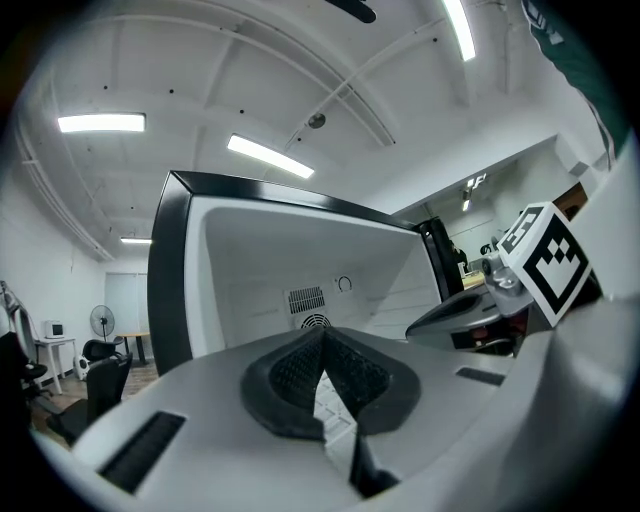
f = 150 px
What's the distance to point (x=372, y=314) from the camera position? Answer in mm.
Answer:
About 387 mm
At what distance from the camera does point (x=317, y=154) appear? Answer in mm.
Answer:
About 2644 mm
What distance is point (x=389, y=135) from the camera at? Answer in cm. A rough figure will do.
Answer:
About 213 cm
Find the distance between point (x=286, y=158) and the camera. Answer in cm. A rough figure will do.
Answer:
About 172 cm
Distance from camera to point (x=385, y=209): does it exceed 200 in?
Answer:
No
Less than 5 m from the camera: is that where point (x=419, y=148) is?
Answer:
Yes
